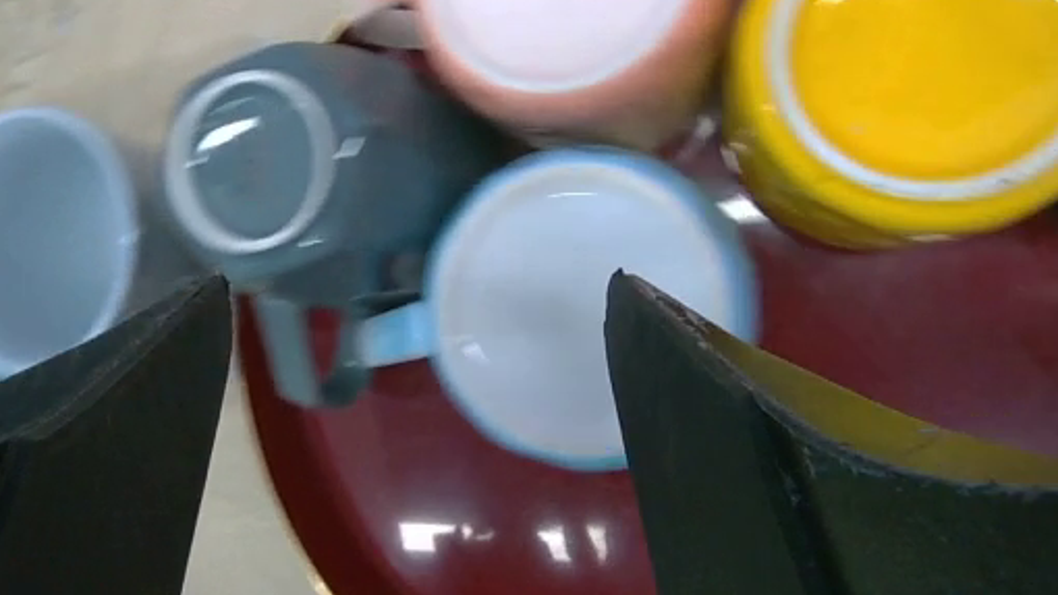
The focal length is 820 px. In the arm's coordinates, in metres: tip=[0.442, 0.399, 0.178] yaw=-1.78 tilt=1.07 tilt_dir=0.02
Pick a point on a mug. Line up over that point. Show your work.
Mug: at (316, 162)
Where the gripper would land: (509, 301)
Offset right in the image ≈ -0.041 m
Offset up in the image ≈ 0.033 m
Image right, in the arm's axes = (cos(yaw), sin(yaw)) = (cos(-1.78), sin(-1.78)) = (-0.208, -0.978)
Image up, in the arm's axes = (-sin(yaw), cos(yaw)) = (0.978, -0.208)
Move = offset right × image right + offset up × image up = -0.041 × (-0.208, -0.978) + 0.033 × (0.978, -0.208) = (0.041, 0.033) m
New position = tip + move = (0.442, 0.399) + (0.041, 0.033) = (0.483, 0.432) m
Distance to move = √(0.041² + 0.033²) = 0.053 m
Already lined up (within 0.02 m)? 0.053 ≥ 0.02, so no
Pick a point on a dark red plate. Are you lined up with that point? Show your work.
Dark red plate: at (482, 562)
Where the gripper would land: (509, 301)
Offset right in the image ≈ -0.040 m
Offset up in the image ≈ -0.092 m
Image right, in the arm's axes = (cos(yaw), sin(yaw)) = (cos(-1.78), sin(-1.78)) = (-0.208, -0.978)
Image up, in the arm's axes = (-sin(yaw), cos(yaw)) = (0.978, -0.208)
Move = offset right × image right + offset up × image up = -0.040 × (-0.208, -0.978) + (-0.092) × (0.978, -0.208) = (-0.082, 0.058) m
New position = tip + move = (0.442, 0.399) + (-0.082, 0.058) = (0.360, 0.457) m
Distance to move = √((-0.082)² + 0.058²) = 0.100 m
Lined up (within 0.02 m)? 0.100 ≥ 0.02, so no
